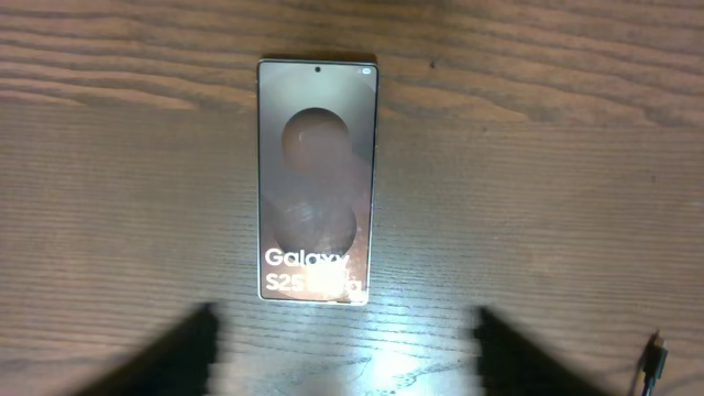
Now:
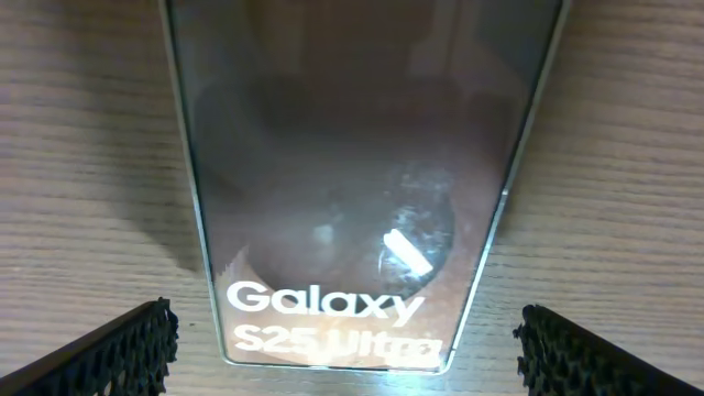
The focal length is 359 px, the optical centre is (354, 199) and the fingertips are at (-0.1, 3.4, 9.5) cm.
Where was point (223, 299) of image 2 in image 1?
[263, 258]
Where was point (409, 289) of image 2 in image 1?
[342, 251]
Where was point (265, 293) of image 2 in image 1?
[281, 254]
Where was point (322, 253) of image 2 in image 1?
[305, 234]
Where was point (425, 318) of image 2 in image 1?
[351, 267]
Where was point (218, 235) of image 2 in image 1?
[264, 223]
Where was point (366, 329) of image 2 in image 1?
[326, 274]
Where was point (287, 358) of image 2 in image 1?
[289, 294]
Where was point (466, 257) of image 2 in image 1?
[363, 234]
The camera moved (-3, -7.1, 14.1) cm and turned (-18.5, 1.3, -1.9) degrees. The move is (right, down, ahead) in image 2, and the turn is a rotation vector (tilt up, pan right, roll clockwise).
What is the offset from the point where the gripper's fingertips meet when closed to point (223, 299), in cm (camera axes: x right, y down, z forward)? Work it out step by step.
Same point in image 1: (263, 258)
Lens distortion: small
Without the rotation = (263, 258) rotated by (18.5, -1.3, 1.9) degrees = (254, 138)
Parallax in y = 138 - 299 = -161 px
Pixels from centre = 138 - 199 = -61 px
Depth = (focal length * move down - pixels from centre * move ahead) / parallax = (359 * (-7.1) - (-61) * 14.1) / (-161) = (-2548.9 - (-860.1)) / (-161) = -1688.8 / (-161) = 10.5 cm
Right of the camera = (x - centre x) * depth / focal length = (223 - 354) * 10.5 / 359 = -3.8 cm
Down from the camera = (y - centre y) * depth / focal length = (299 - 199) * 10.5 / 359 = 2.9 cm
From the fingertips = (right, down, depth) - fingertips = (-3.8, 2.9, 10.5) - (-0.1, 3.4, 9.5) = (-3.7, -0.5, 1.0) cm
Between the fingers? maybe
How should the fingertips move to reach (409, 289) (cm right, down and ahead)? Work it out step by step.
Same point in image 1: (342, 251)
Lens distortion: small
Without the rotation = (342, 251) rotated by (18.5, -1.3, 1.9) degrees = (334, 133)
Parallax in y = 133 - 289 = -156 px
Pixels from centre = 133 - 199 = -66 px
Depth = (focal length * move down - pixels from centre * move ahead) / parallax = (359 * (-7.1) - (-66) * 14.1) / (-156) = (-2548.9 - (-930.6)) / (-156) = -1618.3 / (-156) = 10.4 cm
Right of the camera = (x - centre x) * depth / focal length = (409 - 354) * 10.4 / 359 = 1.6 cm
Down from the camera = (y - centre y) * depth / focal length = (289 - 199) * 10.4 / 359 = 2.6 cm
From the fingertips = (right, down, depth) - fingertips = (1.6, 2.6, 10.4) - (-0.1, 3.4, 9.5) = (1.7, -0.8, 0.9) cm
Between the fingers? maybe
